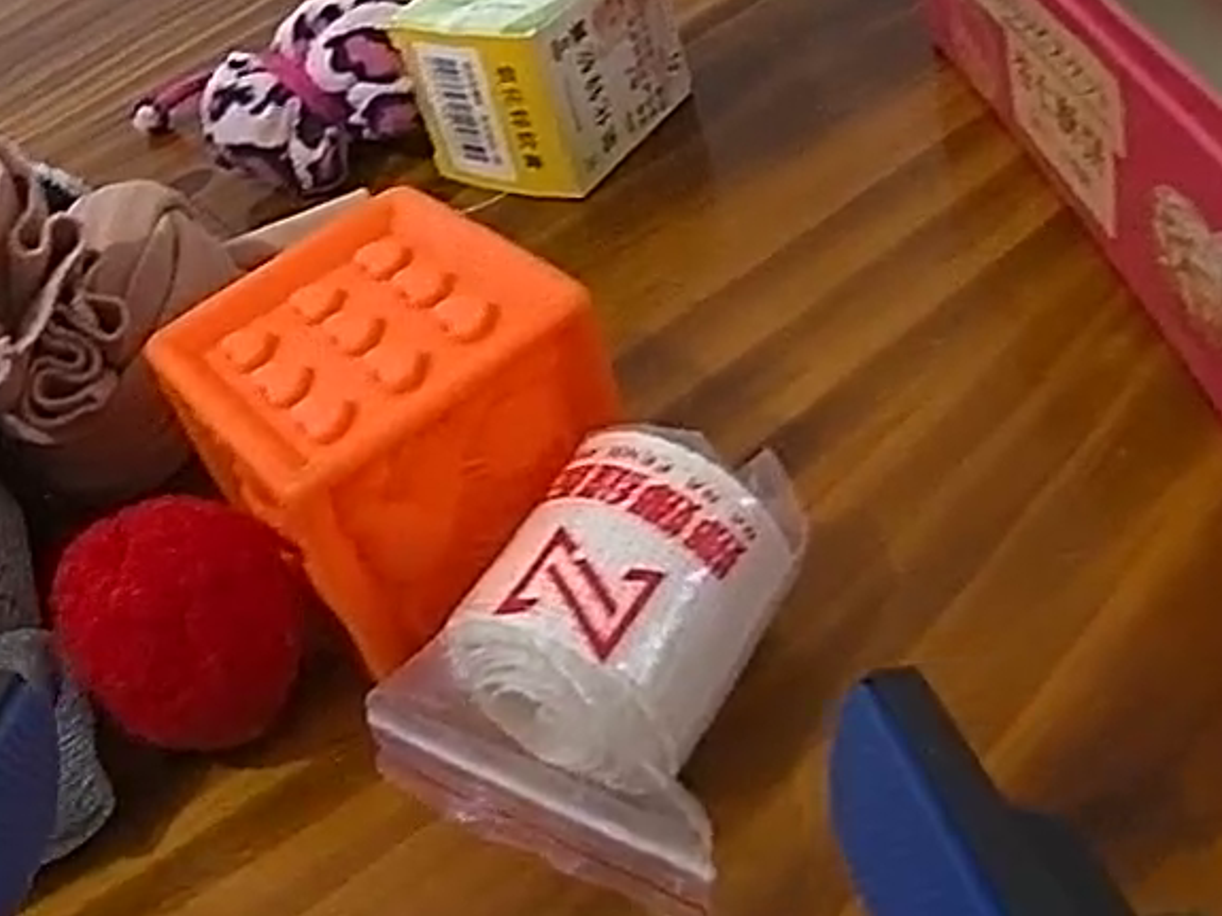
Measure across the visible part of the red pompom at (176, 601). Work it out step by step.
Real size ≈ 4.1 cm
Edge pixels: (128, 505), (249, 746)
Size in pixels = √((249 - 128)² + (746 - 505)²) = 270 px
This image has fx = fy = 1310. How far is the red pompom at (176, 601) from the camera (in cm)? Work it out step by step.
Depth = focal length × real size / size in pixels = 1310 × 4.1 / 270 = 19.9 cm
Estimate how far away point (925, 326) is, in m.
0.231
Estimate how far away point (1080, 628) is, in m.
0.172
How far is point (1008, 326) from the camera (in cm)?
22.4
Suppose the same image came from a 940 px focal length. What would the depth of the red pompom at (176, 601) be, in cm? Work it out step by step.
Depth = focal length × real size / size in pixels = 940 × 4.1 / 270 = 14.3 cm
